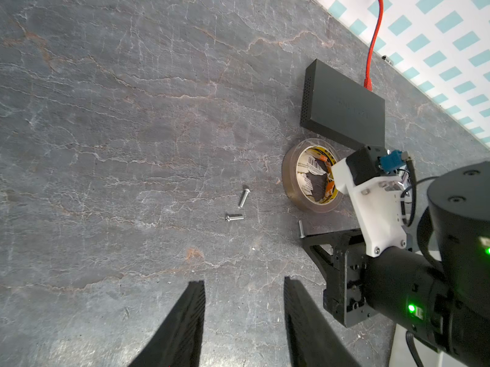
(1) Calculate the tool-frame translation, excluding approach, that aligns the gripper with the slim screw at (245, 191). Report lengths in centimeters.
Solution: Right by 0.6 cm; down by 4.3 cm
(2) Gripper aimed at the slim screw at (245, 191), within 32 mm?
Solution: Nope
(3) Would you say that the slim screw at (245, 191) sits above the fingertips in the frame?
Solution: Yep
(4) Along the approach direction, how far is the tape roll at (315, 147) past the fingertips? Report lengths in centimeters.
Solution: 22.0 cm
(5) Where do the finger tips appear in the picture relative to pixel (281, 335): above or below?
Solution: Above
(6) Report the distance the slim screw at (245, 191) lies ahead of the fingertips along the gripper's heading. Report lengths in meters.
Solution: 0.162 m
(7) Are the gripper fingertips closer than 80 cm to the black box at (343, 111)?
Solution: Yep
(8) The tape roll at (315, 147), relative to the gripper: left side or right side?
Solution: Right
